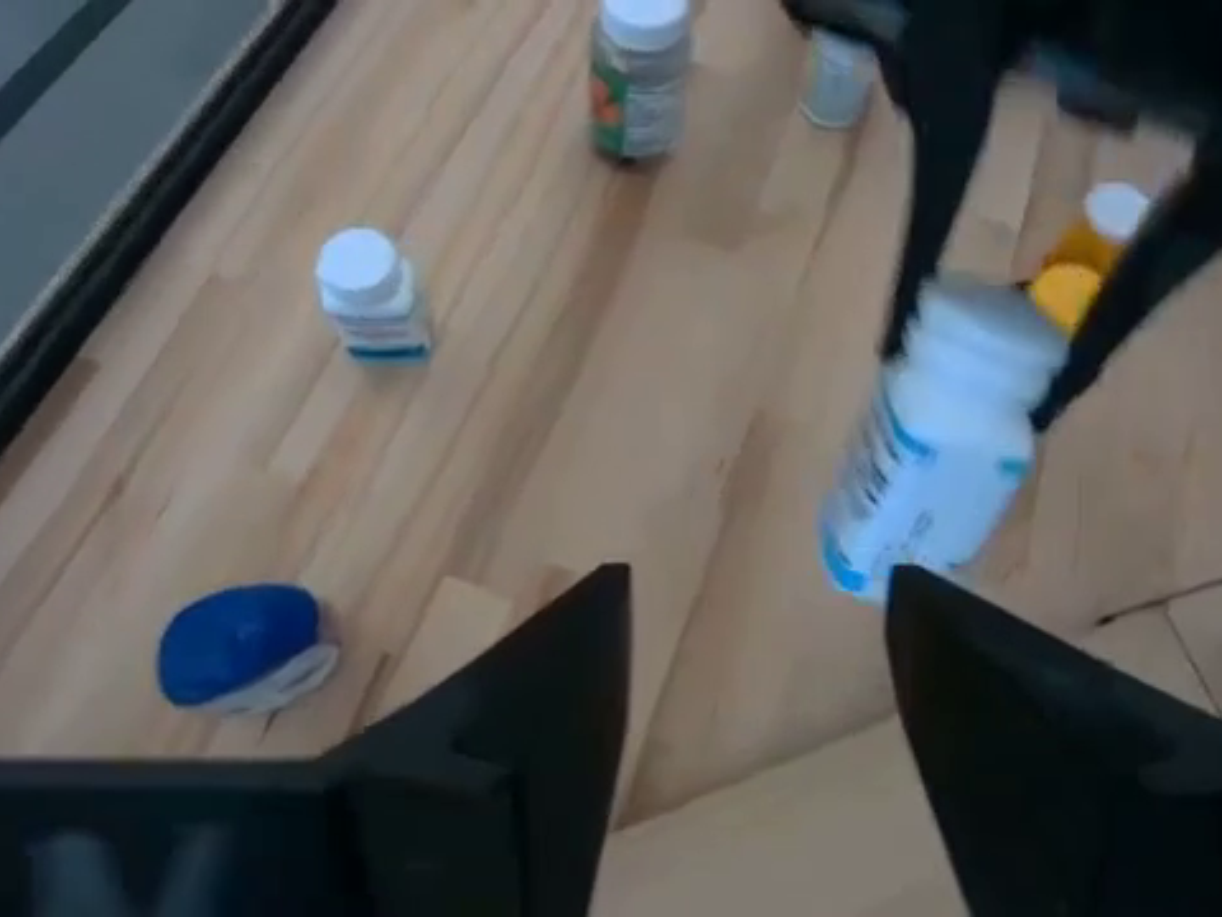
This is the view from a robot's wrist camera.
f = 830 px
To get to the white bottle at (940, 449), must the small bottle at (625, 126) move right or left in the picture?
right

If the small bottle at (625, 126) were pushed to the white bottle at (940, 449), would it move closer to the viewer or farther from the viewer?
closer

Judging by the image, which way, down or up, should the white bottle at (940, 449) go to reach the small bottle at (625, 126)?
up

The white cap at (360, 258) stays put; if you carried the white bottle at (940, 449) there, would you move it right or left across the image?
left

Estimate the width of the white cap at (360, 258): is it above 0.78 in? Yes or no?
yes

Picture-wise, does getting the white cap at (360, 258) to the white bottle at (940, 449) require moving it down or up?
down

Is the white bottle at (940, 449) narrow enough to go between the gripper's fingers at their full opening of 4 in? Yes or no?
yes

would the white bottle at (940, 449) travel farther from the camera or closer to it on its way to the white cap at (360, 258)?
farther

